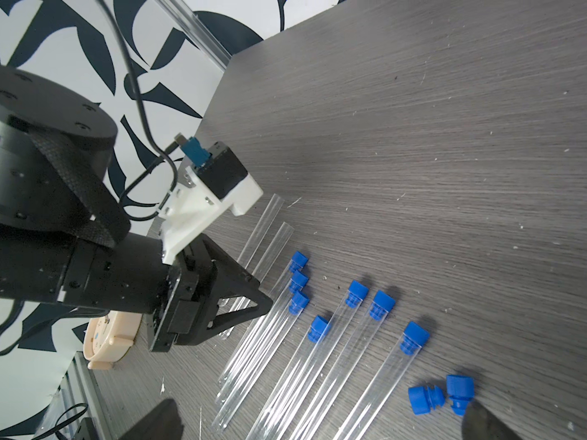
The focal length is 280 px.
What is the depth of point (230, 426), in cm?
29.3
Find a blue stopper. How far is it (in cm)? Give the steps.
Position in the image: (425, 398)
Opposite edges: (410, 402), (443, 395)
Span in the image = √((443 - 410)² + (402 - 395)²) = 34 px
Physical span ≈ 2.2 cm
Depth = focal length × physical span / span in the image = 280 × 2.2 / 34 = 18.1 cm
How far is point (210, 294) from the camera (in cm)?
22.4
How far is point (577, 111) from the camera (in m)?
0.198
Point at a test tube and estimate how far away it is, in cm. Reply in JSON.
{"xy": [322, 401], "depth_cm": 24.1}
